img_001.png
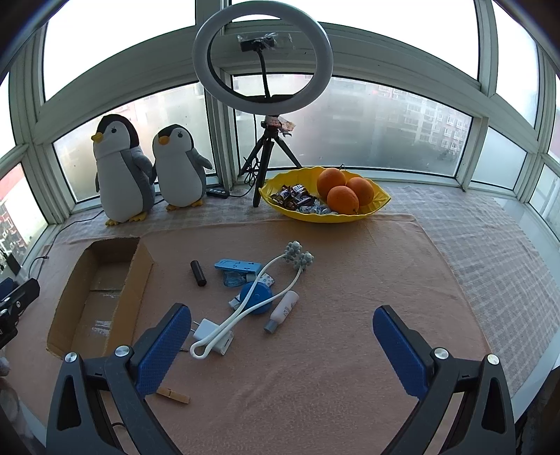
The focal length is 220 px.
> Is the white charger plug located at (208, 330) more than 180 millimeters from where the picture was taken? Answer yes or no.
yes
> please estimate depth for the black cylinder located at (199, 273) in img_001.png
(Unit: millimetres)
about 354 millimeters
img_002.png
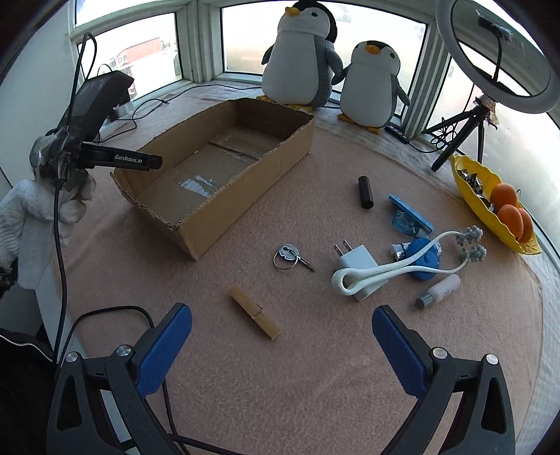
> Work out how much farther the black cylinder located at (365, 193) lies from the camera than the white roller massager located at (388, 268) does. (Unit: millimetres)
about 81 millimeters
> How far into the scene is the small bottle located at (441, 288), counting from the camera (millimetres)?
about 189 millimeters
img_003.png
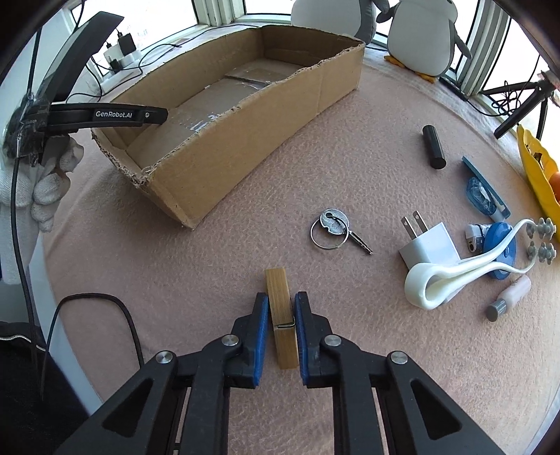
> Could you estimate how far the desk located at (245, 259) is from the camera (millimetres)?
about 138 millimeters
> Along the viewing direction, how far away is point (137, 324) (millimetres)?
about 124 millimeters
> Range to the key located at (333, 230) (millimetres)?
about 140 millimeters
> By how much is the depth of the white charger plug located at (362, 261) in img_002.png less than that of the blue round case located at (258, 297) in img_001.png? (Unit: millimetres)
114 millimeters
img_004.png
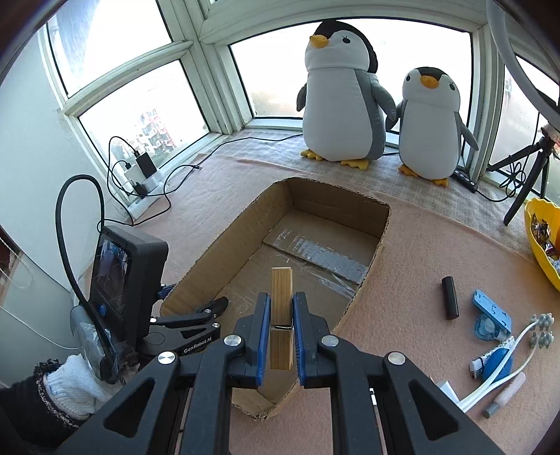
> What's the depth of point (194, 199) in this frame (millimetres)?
about 452 millimeters
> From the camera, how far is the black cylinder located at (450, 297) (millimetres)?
about 190 millimeters
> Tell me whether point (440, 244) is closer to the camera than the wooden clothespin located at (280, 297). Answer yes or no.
no
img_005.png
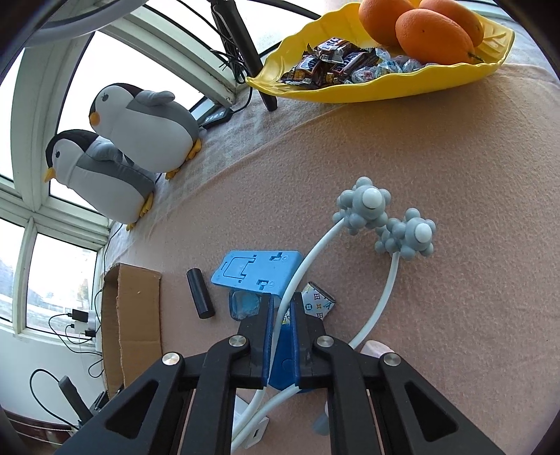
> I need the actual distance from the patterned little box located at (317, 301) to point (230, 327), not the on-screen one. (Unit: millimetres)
about 91 millimeters
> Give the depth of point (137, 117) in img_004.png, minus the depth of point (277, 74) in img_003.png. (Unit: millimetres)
228 millimeters
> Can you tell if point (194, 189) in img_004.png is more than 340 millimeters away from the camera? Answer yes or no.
yes
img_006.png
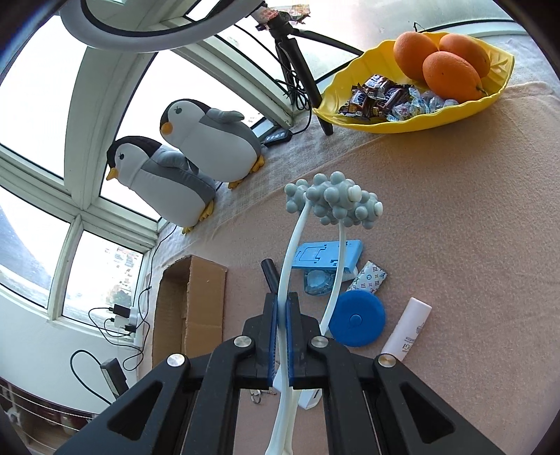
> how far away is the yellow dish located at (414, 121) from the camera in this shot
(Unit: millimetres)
about 145 millimeters
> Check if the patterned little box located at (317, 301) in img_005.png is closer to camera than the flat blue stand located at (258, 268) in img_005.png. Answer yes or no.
yes
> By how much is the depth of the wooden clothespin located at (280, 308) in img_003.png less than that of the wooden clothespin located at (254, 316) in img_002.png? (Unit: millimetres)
63 millimeters
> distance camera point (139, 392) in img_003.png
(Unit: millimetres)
about 48 millimeters
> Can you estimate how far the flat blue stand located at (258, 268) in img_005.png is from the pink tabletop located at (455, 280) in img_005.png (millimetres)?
about 135 millimeters
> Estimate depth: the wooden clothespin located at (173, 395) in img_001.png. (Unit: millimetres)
about 209 millimeters
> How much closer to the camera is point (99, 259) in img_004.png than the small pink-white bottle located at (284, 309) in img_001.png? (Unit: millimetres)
161 millimeters
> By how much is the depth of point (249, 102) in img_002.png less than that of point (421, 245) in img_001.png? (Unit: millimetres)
92 millimeters
